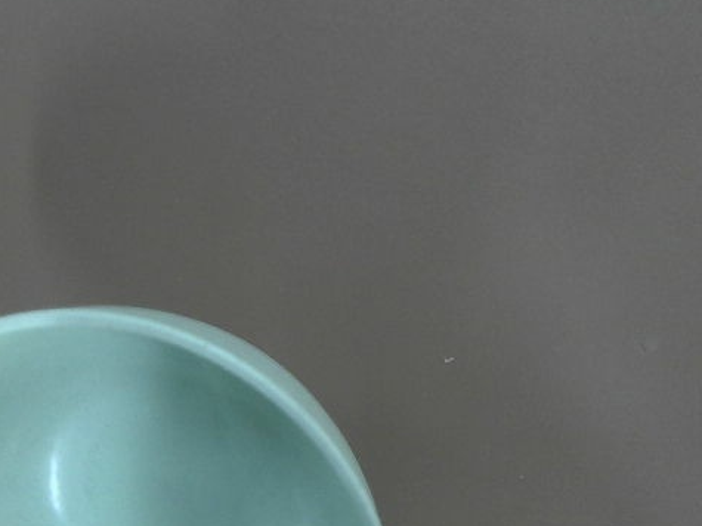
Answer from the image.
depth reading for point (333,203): 28.1 centimetres
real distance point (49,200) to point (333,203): 12.8 centimetres
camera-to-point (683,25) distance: 25.3 centimetres
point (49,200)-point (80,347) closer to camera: point (80,347)
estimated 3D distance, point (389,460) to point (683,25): 20.7 centimetres
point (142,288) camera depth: 29.9 centimetres
